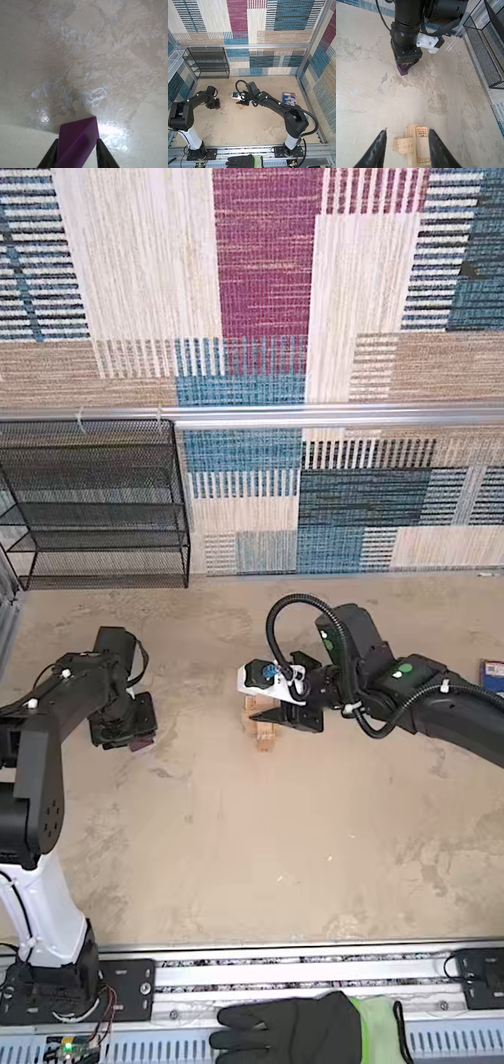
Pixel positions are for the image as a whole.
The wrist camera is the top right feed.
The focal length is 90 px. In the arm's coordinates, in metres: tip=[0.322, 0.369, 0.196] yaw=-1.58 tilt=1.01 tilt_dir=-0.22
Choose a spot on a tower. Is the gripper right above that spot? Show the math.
Tower: pixel (421, 145)
Going straight down, the gripper lands at: (384, 138)
Offset right in the image ≈ 0.058 m
Offset up in the image ≈ -0.011 m
Image right, in the arm's axes = (cos(yaw), sin(yaw)) = (cos(-1.58), sin(-1.58)) = (-0.009, -1.000)
Image up, in the arm's axes = (-sin(yaw), cos(yaw)) = (1.000, -0.009)
Move = offset right × image right + offset up × image up = 0.058 × (-0.009, -1.000) + (-0.011) × (1.000, -0.009) = (-0.012, -0.058) m
Target = tip + move = (0.322, 0.369) + (-0.012, -0.058) = (0.310, 0.311) m
Length of the move = √((-0.012)² + (-0.058)²) = 0.059 m
Lined up (within 0.02 m)? 0.059 ≥ 0.02, so no
